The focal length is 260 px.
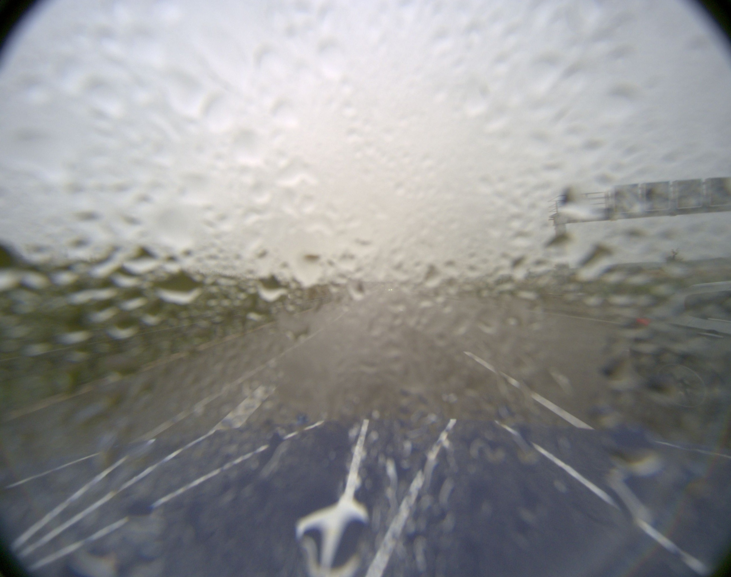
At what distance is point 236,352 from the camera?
23.4 ft

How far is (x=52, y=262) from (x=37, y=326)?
5066 mm

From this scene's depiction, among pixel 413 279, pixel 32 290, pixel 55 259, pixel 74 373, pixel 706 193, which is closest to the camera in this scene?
pixel 413 279

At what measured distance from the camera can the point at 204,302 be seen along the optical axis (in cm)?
1555

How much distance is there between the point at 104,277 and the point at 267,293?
1099cm

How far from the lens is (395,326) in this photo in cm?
1105

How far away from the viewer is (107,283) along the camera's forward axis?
37.9ft

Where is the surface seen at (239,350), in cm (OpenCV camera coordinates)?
(-374, 171, 750)

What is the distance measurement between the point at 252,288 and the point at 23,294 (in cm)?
1564

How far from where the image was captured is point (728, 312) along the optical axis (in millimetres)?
3503

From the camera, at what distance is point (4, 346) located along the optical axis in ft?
20.9

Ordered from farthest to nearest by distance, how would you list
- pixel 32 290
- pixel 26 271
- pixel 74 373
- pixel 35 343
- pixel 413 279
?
pixel 26 271, pixel 32 290, pixel 35 343, pixel 74 373, pixel 413 279

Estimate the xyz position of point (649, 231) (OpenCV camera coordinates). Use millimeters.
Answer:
(15774, -3352, 14311)

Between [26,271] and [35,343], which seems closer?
[35,343]

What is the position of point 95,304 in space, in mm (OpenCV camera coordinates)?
(-10415, 509, 9856)

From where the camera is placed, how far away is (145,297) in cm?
1230

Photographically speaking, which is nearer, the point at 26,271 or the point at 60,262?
the point at 26,271

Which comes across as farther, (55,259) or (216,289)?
(216,289)

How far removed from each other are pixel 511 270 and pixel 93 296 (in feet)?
47.5

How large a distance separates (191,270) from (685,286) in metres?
24.7

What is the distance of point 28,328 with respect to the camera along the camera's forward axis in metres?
7.24

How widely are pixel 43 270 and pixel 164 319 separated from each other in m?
4.44

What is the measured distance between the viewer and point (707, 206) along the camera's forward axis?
14.6 meters
